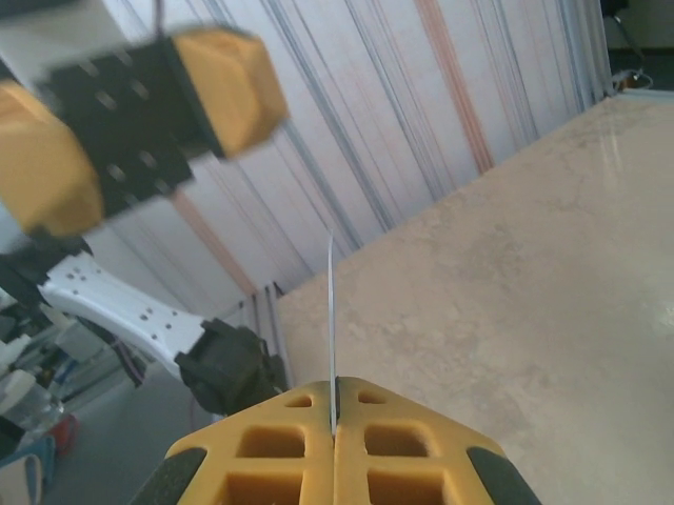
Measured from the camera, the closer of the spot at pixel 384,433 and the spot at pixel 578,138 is the spot at pixel 384,433.
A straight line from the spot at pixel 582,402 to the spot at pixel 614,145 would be 44.7 centimetres long.
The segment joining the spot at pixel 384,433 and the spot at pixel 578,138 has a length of 77.0 centimetres.
